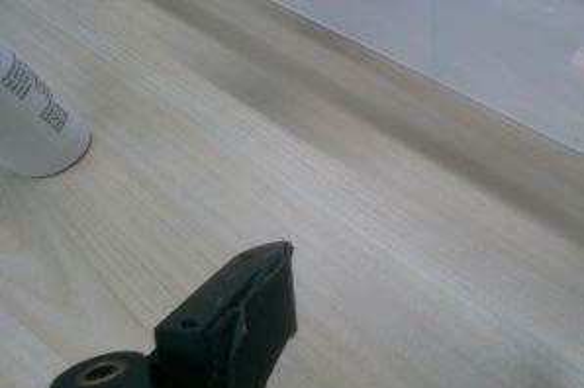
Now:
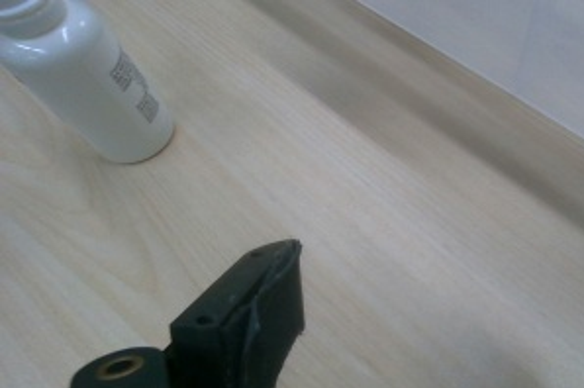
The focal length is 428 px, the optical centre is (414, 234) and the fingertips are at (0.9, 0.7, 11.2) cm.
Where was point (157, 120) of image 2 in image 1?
[67, 130]
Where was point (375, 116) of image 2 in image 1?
[296, 111]
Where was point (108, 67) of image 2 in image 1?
[2, 75]
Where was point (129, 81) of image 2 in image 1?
[27, 90]
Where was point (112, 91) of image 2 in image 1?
[8, 99]
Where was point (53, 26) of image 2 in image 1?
out of view
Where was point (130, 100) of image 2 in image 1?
[30, 109]
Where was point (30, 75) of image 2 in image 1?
out of view
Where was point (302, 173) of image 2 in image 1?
[221, 171]
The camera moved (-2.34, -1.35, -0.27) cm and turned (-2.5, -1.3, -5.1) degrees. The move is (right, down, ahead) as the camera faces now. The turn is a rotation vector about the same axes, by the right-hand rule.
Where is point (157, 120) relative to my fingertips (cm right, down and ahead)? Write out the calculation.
Same point in image 1: (67, 130)
Lens distortion: small
Corrected for the turn = (67, 130) rotated by (2.5, 1.3, 5.1) degrees = (90, 82)
Disparity in x = 90 - 157 = -67 px
Pixels from centre = 90 - 414 = -324 px
Depth = (focal length * move right - pixels from centre * move ahead) / disparity = (428 * (-2.34) - (-324) * (-0.27)) / (-67) = (-1001.52 - 87.48) / (-67) = -1089 / (-67) = 16.3 cm
Right of the camera = (x - centre x) * depth / focal length = (157 - 414) * 16.3 / 428 = -9.8 cm
Down from the camera = (y - centre y) * depth / focal length = (120 - 234) * 16.3 / 428 = -4.3 cm
From the fingertips = (right, down, depth) - fingertips = (-9.8, -4.3, 16.3) - (0.9, 0.7, 11.2) = (-10.7, -5.0, 5.1) cm
Between the fingers? no
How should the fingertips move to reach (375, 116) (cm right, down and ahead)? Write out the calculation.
Same point in image 1: (296, 111)
Lens distortion: small
Corrected for the turn = (296, 111) rotated by (2.5, 1.3, 5.1) degrees = (317, 82)
Disparity in x = 317 - 375 = -58 px
Pixels from centre = 317 - 414 = -97 px
Depth = (focal length * move right - pixels from centre * move ahead) / disparity = (428 * (-2.34) - (-97) * (-0.27)) / (-58) = (-1001.52 - 26.19) / (-58) = -1027.71 / (-58) = 17.7 cm
Right of the camera = (x - centre x) * depth / focal length = (375 - 414) * 17.7 / 428 = -1.6 cm
Down from the camera = (y - centre y) * depth / focal length = (116 - 234) * 17.7 / 428 = -4.9 cm
From the fingertips = (right, down, depth) - fingertips = (-1.6, -4.9, 17.7) - (0.9, 0.7, 11.2) = (-2.5, -5.6, 6.5) cm
Between the fingers? no
